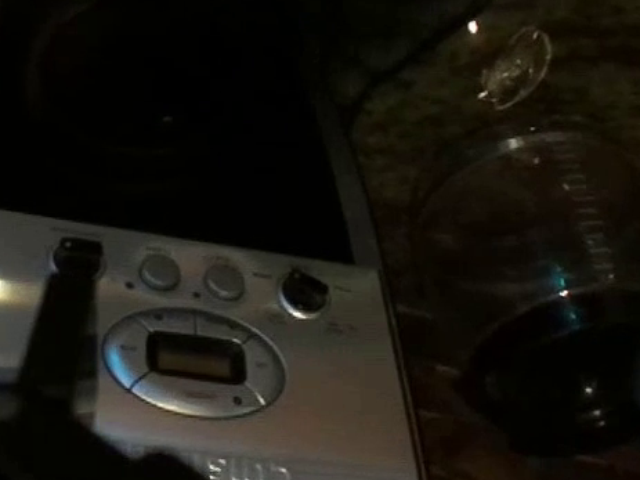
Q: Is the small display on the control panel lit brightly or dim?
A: Dim
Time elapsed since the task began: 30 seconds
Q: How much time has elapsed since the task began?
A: 30 seconds
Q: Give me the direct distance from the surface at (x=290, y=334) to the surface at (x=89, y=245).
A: Around 7.9 cm, point to point.
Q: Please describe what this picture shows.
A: The picture shows a dimly lit silver and black appliance with knobs, buttons and a small display, beside a clear container with a black part on a dark, mottled surface.
